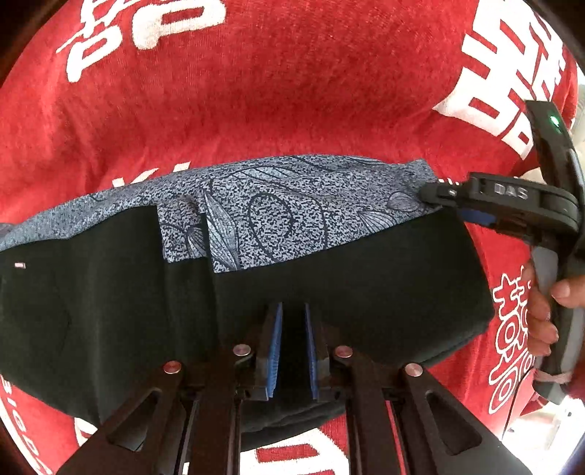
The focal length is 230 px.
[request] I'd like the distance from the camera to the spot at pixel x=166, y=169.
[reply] Roughly 17.2 centimeters
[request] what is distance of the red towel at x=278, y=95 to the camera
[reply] Roughly 15.0 centimeters
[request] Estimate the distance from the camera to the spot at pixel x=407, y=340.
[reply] Roughly 12.0 centimeters
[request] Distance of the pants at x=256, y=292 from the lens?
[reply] Roughly 12.7 centimeters
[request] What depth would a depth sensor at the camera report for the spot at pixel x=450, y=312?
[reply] Roughly 13.0 centimeters
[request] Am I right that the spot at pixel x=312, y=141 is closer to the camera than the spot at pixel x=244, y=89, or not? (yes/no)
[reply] No
